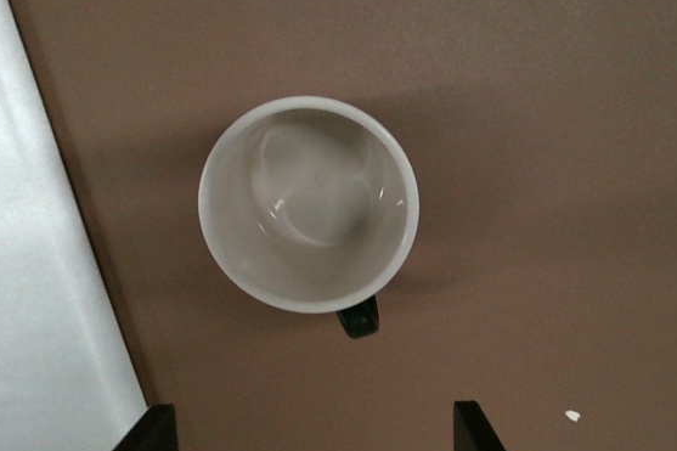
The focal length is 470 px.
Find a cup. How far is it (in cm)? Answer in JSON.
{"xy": [310, 198], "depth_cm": 28.6}
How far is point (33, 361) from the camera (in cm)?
32.6
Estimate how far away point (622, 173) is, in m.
0.276
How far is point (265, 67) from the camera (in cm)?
26.5
